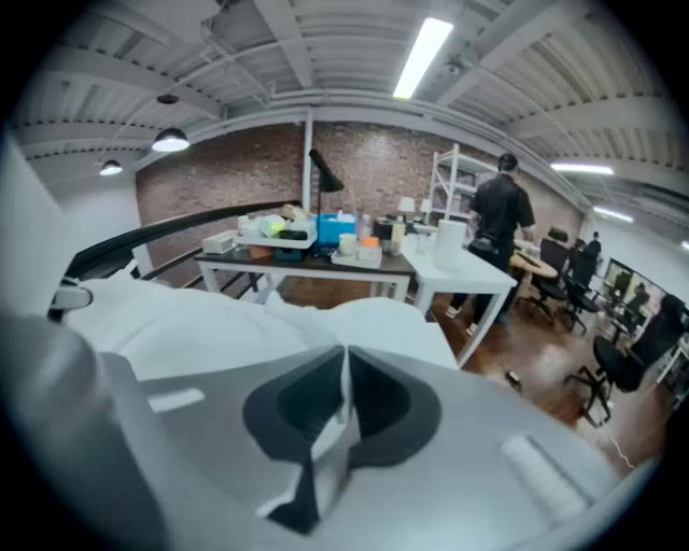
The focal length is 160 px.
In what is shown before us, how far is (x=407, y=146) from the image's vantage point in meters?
2.248

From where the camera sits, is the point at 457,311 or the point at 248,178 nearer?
the point at 457,311

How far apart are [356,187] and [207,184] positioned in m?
3.136

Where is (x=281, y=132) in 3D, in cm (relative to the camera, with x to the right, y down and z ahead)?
(-113.1, -235.9, 223.0)

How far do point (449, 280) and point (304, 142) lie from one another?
2982mm

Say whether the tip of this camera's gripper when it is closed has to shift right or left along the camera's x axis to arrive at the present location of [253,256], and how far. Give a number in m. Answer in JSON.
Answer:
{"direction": "left", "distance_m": 0.447}

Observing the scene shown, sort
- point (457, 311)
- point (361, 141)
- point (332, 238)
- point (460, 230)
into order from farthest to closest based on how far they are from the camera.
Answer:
point (361, 141) > point (457, 311) > point (332, 238) > point (460, 230)

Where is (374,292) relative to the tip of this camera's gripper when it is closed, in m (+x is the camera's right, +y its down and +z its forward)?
(0.282, 0.187, 1.481)

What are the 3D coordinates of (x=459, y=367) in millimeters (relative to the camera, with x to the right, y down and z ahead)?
(813, 719, 924)

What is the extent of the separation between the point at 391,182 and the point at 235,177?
292.1 cm

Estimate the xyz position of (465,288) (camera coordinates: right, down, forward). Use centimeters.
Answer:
(55.7, 9.8, 65.7)

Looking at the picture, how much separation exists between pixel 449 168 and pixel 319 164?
283.2cm

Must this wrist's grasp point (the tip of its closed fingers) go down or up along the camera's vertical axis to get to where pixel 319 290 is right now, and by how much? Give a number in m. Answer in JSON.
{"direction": "down", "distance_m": 0.208}

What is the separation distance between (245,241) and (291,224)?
0.235m

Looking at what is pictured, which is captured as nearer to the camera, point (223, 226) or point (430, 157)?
point (430, 157)

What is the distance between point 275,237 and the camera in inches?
28.88

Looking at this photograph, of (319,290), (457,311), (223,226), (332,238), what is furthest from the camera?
(223,226)

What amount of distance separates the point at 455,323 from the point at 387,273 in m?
1.291

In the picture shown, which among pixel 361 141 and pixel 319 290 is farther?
pixel 361 141

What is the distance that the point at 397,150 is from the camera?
228.5 cm

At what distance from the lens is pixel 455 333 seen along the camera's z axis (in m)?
1.312

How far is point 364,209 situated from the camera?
270.0cm

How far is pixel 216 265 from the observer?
747mm

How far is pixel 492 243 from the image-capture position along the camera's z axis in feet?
3.163

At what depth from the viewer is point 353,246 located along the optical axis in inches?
31.85

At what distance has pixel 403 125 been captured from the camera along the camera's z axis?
2.083m

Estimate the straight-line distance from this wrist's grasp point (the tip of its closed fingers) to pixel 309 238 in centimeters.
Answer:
70.6
